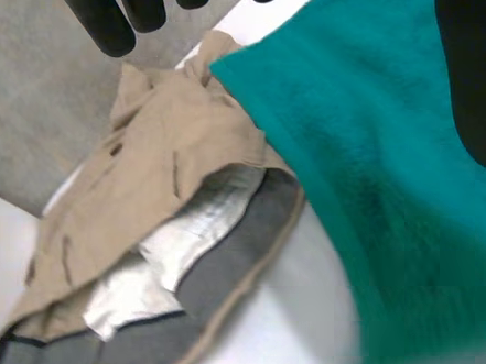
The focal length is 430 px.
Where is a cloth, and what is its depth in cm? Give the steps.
Location: (137, 289)
Endpoints: (98, 334), (262, 178)
Span in the image = √((262 − 98)² + (334 − 178)²) = 226 px
Actual span ≈ 17.3 cm
Distance = focal length × actual span ÷ span in the image = 430 × 17.3 ÷ 226 = 32.9 cm
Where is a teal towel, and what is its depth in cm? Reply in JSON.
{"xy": [463, 254], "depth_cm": 21.3}
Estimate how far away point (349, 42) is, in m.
0.38
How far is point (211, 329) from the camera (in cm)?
24.7
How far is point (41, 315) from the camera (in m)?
0.36
